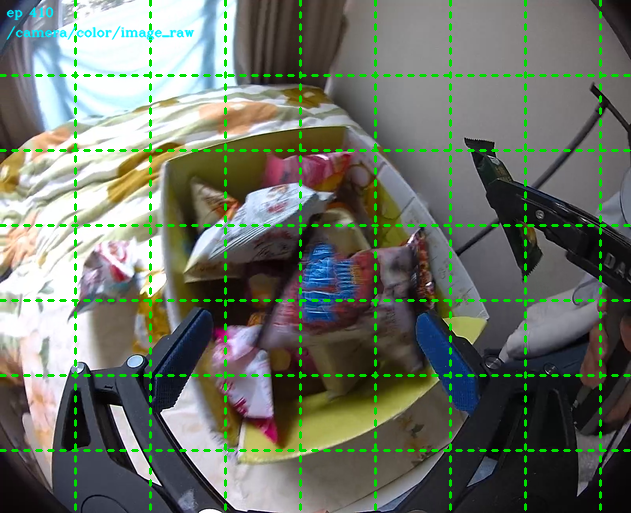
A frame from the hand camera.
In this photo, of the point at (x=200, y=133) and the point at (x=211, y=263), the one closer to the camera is the point at (x=211, y=263).
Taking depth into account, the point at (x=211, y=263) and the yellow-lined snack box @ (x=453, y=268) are 23.8 cm apart.
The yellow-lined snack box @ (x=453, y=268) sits 21.0 cm from the camera.
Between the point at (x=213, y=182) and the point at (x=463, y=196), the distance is 74.8 cm.
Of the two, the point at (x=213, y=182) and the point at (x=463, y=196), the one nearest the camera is the point at (x=213, y=182).
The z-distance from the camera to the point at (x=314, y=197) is 20.2 cm.
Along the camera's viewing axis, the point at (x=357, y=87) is 100.7 cm out.
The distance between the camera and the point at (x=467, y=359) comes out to 6.6 cm.
